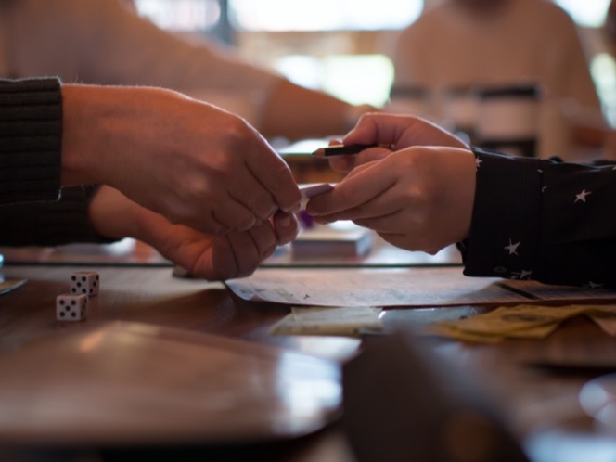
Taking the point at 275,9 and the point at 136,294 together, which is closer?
the point at 136,294

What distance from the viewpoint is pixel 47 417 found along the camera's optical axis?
460mm

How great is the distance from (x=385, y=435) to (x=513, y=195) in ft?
1.93

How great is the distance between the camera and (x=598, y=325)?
2.62 ft

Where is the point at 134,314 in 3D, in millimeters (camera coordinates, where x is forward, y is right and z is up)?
(882, -164, -78)

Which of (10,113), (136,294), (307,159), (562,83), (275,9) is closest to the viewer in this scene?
(10,113)

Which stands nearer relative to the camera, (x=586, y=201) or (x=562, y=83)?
(x=586, y=201)

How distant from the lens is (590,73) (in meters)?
3.46

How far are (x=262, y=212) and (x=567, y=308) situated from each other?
0.97 ft

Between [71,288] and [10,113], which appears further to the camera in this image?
[71,288]

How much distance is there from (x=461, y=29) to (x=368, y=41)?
1991 mm

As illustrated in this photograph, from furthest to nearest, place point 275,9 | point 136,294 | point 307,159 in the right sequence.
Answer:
point 275,9
point 307,159
point 136,294

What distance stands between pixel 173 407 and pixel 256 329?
12.2 inches

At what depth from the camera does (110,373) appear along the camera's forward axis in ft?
1.81

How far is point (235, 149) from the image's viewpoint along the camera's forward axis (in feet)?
2.74

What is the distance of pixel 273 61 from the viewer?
5.49 metres

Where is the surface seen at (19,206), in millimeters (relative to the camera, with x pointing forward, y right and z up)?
(1208, -375, 32)

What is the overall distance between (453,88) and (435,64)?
2.71ft

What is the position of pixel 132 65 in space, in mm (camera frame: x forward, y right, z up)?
(2653, -497, 468)

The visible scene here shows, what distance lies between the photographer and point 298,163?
2018 millimetres

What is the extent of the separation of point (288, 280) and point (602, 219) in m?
0.35

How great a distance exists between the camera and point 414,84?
3.36m

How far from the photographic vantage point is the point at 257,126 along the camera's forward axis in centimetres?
243
